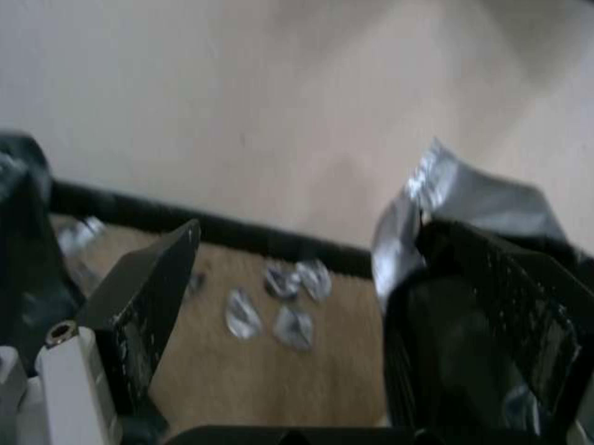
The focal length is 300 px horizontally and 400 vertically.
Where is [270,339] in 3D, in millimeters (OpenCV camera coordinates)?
(-39, 127, 439)

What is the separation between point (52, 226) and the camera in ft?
1.414

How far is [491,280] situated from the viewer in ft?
0.329

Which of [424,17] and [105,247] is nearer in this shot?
[424,17]

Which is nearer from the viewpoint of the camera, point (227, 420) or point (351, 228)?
point (227, 420)

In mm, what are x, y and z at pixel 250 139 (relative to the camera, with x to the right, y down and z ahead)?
(-60, -79, 384)

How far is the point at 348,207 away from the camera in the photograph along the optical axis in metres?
0.448

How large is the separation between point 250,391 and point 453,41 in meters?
0.388

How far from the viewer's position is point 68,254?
415 millimetres

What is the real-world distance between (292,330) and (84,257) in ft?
1.003

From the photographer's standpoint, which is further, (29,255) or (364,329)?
(364,329)

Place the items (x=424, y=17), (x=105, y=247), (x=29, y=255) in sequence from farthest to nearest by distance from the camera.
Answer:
1. (x=105, y=247)
2. (x=29, y=255)
3. (x=424, y=17)

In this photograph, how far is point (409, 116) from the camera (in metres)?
0.360

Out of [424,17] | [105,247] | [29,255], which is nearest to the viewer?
[424,17]

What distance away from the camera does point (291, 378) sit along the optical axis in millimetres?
419

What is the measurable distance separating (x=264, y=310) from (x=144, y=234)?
20.4 cm

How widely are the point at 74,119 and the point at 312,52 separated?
0.982ft

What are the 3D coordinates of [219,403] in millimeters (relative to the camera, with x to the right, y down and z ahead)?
(-98, 171, 380)

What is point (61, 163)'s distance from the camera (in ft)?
1.349

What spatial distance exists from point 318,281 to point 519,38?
1.138ft

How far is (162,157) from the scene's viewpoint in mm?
405

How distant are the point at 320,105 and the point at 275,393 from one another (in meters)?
0.285

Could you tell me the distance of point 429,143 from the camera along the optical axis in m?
0.379
